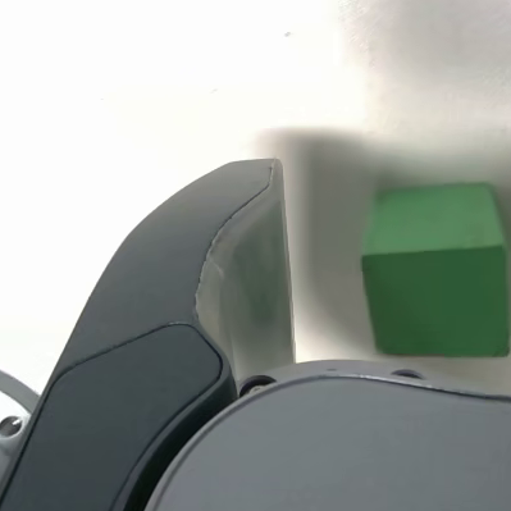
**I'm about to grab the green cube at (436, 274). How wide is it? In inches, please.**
1.5 inches.

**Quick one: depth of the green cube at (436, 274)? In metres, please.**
0.143 metres.

